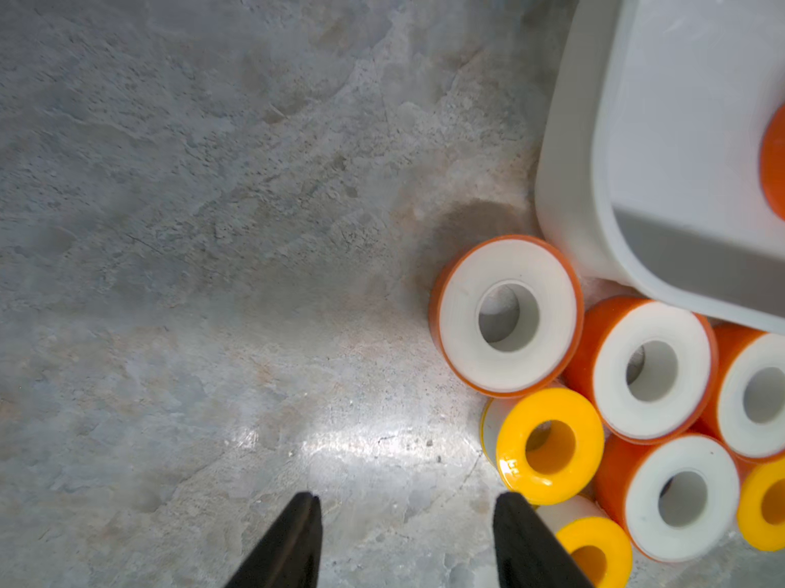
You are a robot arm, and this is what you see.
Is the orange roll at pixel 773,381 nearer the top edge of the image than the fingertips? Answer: yes
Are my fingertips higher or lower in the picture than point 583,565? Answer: higher
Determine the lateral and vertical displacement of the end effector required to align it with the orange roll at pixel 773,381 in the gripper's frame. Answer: right by 208 millimetres, down by 33 millimetres
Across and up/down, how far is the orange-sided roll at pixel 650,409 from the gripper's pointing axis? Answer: right by 131 millimetres, down by 39 millimetres
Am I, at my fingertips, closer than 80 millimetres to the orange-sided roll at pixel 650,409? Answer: no
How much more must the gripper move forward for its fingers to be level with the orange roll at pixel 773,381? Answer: roughly 95 millimetres
